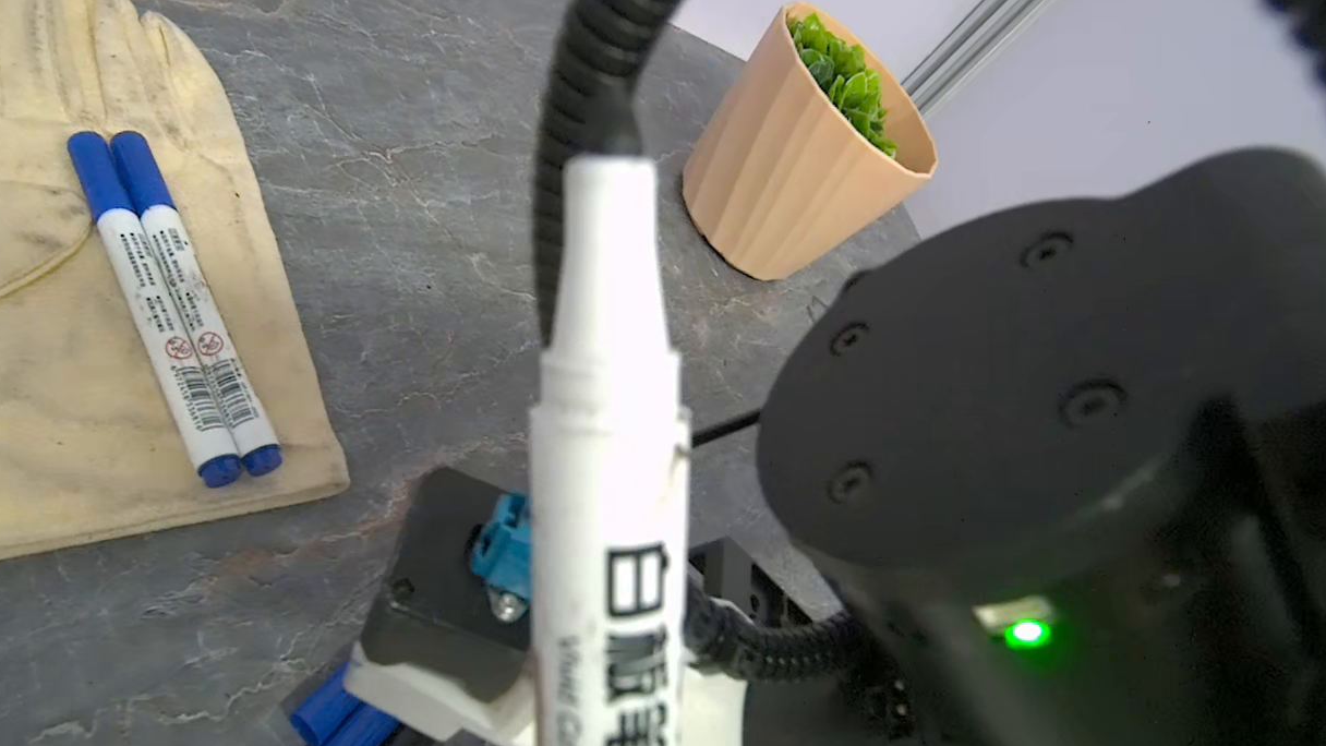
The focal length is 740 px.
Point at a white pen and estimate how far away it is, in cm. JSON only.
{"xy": [201, 423], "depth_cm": 24.9}
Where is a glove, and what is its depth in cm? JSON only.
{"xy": [19, 446], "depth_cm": 22.7}
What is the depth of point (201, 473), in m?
0.247
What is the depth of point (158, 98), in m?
0.308
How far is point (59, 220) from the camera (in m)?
0.263
